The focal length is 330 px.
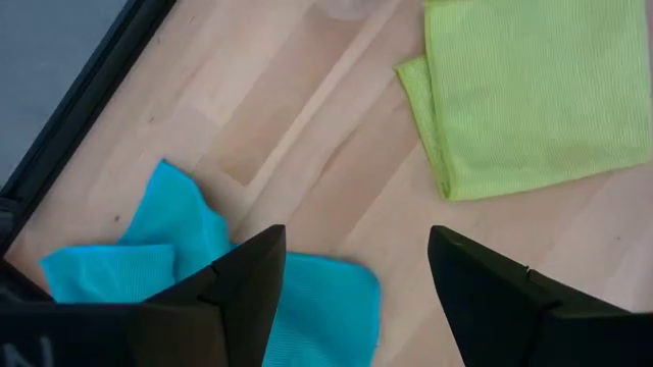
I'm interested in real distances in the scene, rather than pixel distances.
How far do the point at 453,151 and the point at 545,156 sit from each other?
0.08 m

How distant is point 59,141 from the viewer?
28.3 centimetres

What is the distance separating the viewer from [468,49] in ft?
0.87

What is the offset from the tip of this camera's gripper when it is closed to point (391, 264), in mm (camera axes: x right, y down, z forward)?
(42, 46, 169)

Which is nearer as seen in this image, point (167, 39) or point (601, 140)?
point (601, 140)

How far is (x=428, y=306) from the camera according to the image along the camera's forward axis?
0.909 ft

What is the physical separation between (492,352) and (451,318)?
18mm

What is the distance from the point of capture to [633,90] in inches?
10.21

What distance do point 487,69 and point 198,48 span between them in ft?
0.80

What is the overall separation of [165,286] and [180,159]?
0.11m

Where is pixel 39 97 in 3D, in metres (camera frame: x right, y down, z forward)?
(-0.252, -0.078, 0.283)

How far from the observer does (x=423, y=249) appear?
0.28 m

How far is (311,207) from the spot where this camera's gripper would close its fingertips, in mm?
175

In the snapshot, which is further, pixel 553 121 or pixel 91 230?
pixel 91 230

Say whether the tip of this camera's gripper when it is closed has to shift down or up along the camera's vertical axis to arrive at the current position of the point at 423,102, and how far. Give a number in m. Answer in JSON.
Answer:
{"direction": "up", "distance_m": 0.089}

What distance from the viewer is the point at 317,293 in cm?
27.7

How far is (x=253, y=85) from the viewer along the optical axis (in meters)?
0.28

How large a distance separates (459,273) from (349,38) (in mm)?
242

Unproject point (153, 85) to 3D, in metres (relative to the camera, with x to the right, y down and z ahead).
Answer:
(-0.155, -0.090, 0.289)

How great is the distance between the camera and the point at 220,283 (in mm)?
67

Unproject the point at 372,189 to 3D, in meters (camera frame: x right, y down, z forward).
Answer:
(0.037, 0.002, 0.279)

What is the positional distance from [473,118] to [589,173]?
10.4cm

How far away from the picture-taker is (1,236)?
0.29 metres

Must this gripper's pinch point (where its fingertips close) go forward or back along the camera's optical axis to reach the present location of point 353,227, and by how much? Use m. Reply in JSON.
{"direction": "forward", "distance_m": 0.171}
